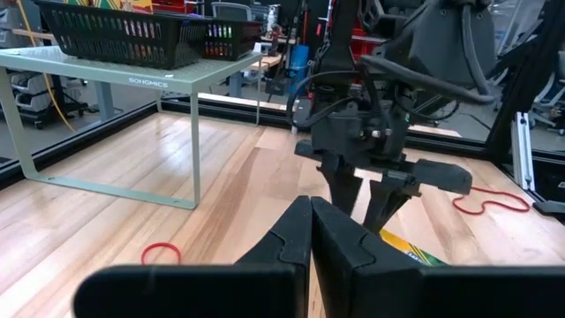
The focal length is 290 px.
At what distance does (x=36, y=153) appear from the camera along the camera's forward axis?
1.250 ft

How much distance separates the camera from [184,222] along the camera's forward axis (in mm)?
321

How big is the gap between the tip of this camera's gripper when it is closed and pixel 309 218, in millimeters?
25

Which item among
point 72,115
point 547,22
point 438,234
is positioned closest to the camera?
point 438,234

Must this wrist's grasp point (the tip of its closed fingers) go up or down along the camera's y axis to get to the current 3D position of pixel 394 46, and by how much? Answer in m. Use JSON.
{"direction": "up", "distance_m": 0.113}

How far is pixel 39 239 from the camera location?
0.28m

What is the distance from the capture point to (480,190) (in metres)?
0.47

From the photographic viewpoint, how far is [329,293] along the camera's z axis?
7.8 cm

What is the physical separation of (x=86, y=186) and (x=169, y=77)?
19.4 cm

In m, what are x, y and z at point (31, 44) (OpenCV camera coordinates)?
(-1.796, -0.828, 2.007)

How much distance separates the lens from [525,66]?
505mm

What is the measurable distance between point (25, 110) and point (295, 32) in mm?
2795

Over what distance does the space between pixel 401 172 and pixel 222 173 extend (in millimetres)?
263

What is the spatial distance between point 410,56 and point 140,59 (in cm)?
27.2

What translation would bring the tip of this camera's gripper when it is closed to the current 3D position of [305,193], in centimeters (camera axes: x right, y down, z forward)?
(1.8, 2.5, 29.4)

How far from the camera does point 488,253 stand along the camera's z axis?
1.078 feet

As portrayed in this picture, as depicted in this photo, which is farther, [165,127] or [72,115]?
[72,115]

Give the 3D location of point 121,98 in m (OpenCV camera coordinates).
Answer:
(-1.671, -0.644, 2.902)

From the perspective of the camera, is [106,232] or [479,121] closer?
[106,232]

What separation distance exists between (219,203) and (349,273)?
31.7 cm

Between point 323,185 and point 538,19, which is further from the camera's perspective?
point 538,19

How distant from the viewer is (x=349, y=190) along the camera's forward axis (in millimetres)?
317

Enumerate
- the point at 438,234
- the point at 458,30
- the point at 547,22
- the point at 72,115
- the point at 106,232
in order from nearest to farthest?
the point at 458,30, the point at 106,232, the point at 438,234, the point at 547,22, the point at 72,115

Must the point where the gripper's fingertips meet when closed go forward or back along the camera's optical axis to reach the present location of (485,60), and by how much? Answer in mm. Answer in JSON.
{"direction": "forward", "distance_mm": 95}

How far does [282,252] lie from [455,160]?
0.61 m

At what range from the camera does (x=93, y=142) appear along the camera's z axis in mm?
463

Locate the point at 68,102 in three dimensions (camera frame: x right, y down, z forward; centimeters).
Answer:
(-192.7, -52.9, 251.9)
